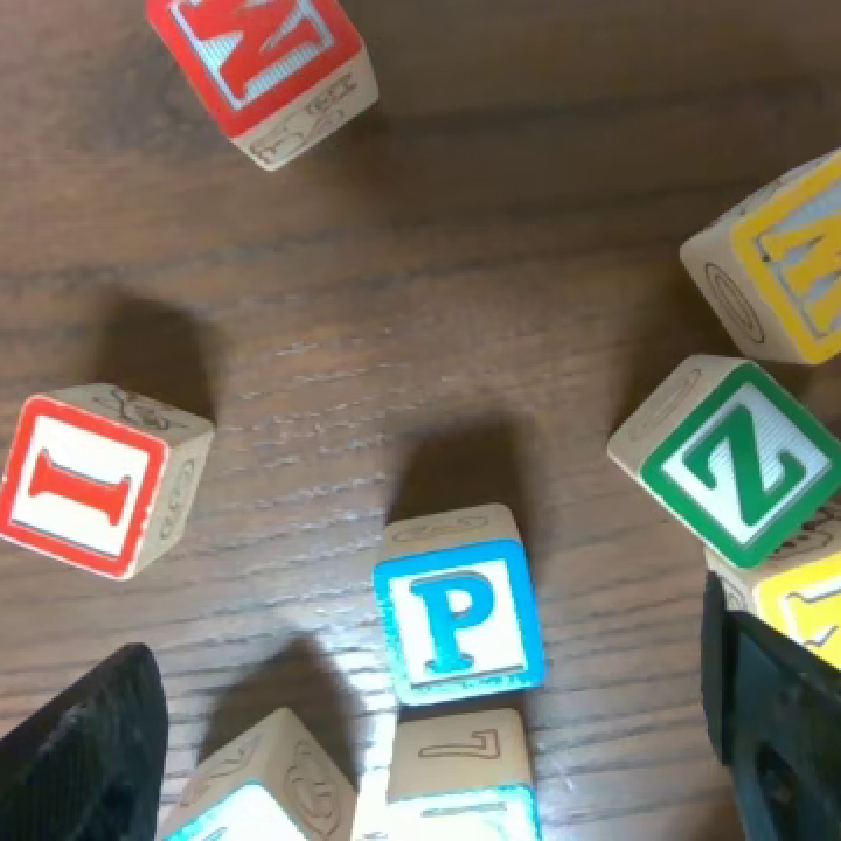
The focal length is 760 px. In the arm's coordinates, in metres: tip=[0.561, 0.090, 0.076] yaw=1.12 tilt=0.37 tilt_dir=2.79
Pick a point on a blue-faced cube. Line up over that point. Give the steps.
Blue-faced cube: at (456, 596)
Spot straight below the gripper: (426, 586)
Offset right in the image ~ 0.006 m
Offset up in the image ~ -0.001 m
Image right, in the arm's axes = (cos(yaw), sin(yaw)) = (cos(1.12), sin(1.12)) = (0.436, 0.900)
Image up, in the arm's axes = (-sin(yaw), cos(yaw)) = (-0.900, 0.436)
Move = offset right * image right + offset up * image up = 0.006 * (0.436, 0.900) + (-0.001) * (-0.900, 0.436) = (0.004, 0.005) m
New position = tip + move = (0.561, 0.090) + (0.004, 0.005) = (0.565, 0.095) m
Distance to move = sqrt(0.004**2 + 0.005**2) = 0.006 m
Lined up to begin with (within 0.02 m)? 0.006 < 0.02, so yes
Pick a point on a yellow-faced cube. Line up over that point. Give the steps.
Yellow-faced cube: at (835, 592)
Spot straight below the gripper: (426, 586)
Offset right in the image ~ 0.077 m
Offset up in the image ~ -0.001 m
Image right, in the arm's axes = (cos(yaw), sin(yaw)) = (cos(1.12), sin(1.12)) = (0.436, 0.900)
Image up, in the arm's axes = (-sin(yaw), cos(yaw)) = (-0.900, 0.436)
Move = offset right * image right + offset up * image up = 0.077 * (0.436, 0.900) + (-0.001) * (-0.900, 0.436) = (0.034, 0.069) m
New position = tip + move = (0.561, 0.090) + (0.034, 0.069) = (0.595, 0.159) m
Distance to move = sqrt(0.034**2 + 0.069**2) = 0.077 m
Lined up to begin with (within 0.02 m)? 0.077 >= 0.02, so no
